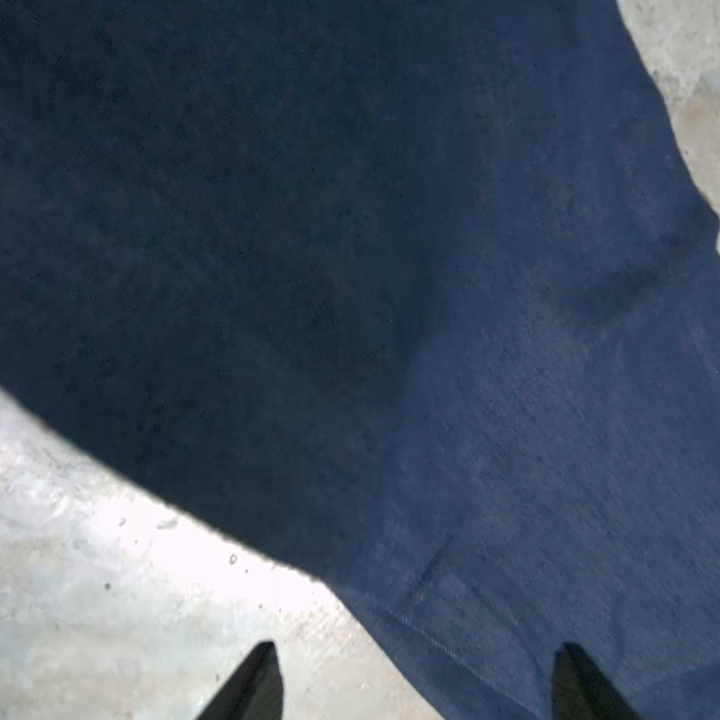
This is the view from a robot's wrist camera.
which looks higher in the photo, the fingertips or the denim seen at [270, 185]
The denim seen at [270, 185]
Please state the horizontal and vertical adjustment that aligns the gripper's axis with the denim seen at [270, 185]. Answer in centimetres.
Left by 3.5 centimetres / up by 7.2 centimetres
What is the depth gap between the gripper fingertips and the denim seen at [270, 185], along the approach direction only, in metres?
Approximately 0.064 metres
